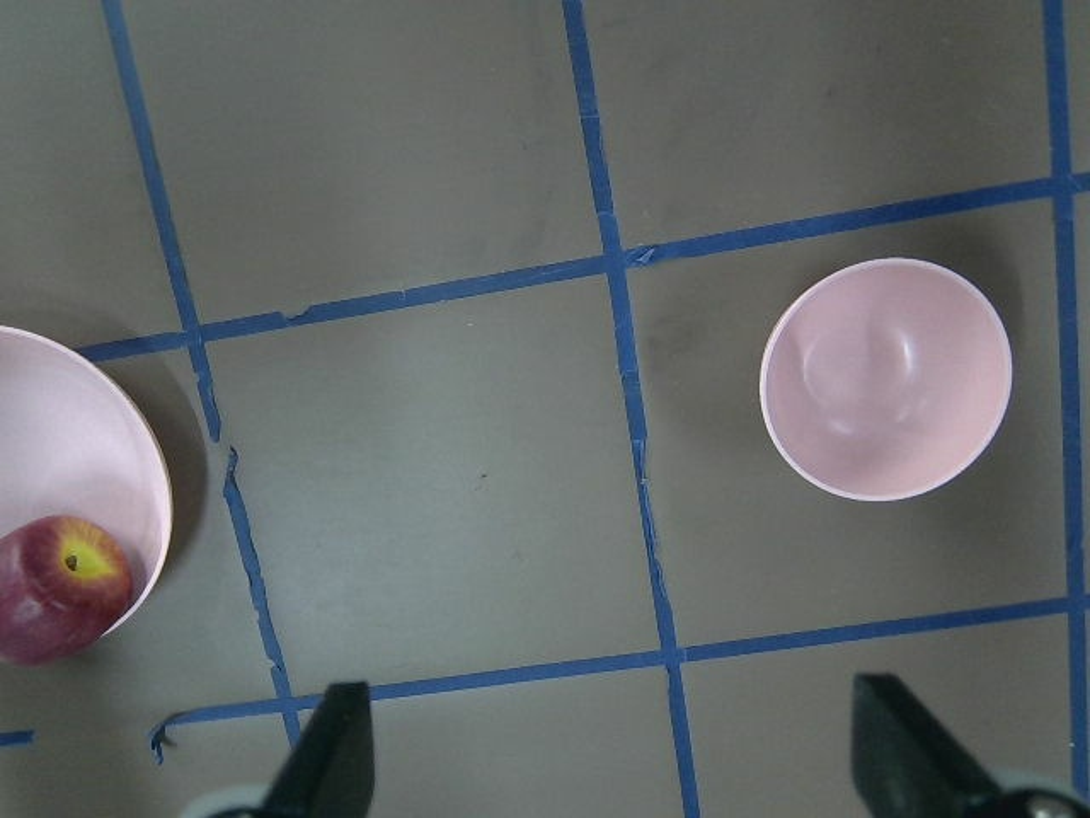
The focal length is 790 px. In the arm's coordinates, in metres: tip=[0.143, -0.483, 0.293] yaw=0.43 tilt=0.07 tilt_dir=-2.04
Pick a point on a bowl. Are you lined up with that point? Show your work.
Bowl: at (888, 362)
Where the gripper would land: (600, 437)
Error right in the picture ≈ 0.155 m
Error up in the picture ≈ 0.041 m
Picture right, in the arm's axes = (cos(yaw), sin(yaw)) = (cos(0.43), sin(0.43)) = (0.909, 0.417)
Picture up, in the arm's axes = (-sin(yaw), cos(yaw)) = (-0.417, 0.909)
Move = error right * picture right + error up * picture up = 0.155 * (0.909, 0.417) + 0.041 * (-0.417, 0.909) = (0.124, 0.102) m
Target = tip + move = (0.143, -0.483) + (0.124, 0.102) = (0.267, -0.381) m
Distance to move = sqrt(0.124^2 + 0.102^2) = 0.161 m
Lined up (within 0.02 m)? 0.161 >= 0.02, so no
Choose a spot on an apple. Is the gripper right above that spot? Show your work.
Apple: at (65, 575)
Where the gripper would land: (600, 437)
Error right in the picture ≈ -0.290 m
Error up in the picture ≈ -0.064 m
Picture right, in the arm's axes = (cos(yaw), sin(yaw)) = (cos(0.43), sin(0.43)) = (0.909, 0.417)
Picture up, in the arm's axes = (-sin(yaw), cos(yaw)) = (-0.417, 0.909)
Move = error right * picture right + error up * picture up = -0.290 * (0.909, 0.417) + (-0.064) * (-0.417, 0.909) = (-0.237, -0.179) m
Target = tip + move = (0.143, -0.483) + (-0.237, -0.179) = (-0.094, -0.662) m
Distance to move = sqrt((-0.237)^2 + (-0.179)^2) = 0.297 m
Lined up (within 0.02 m)? 0.297 >= 0.02, so no
